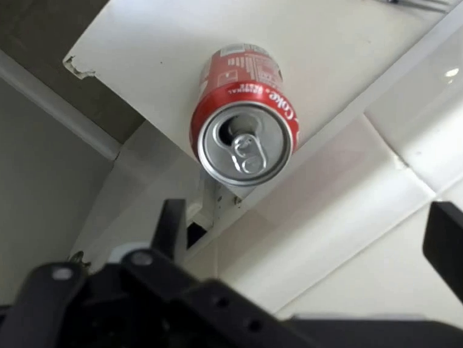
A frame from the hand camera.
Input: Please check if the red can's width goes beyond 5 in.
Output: no
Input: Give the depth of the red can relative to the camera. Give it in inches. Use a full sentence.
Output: Seen from the camera, the red can lies at a depth of 10 in.
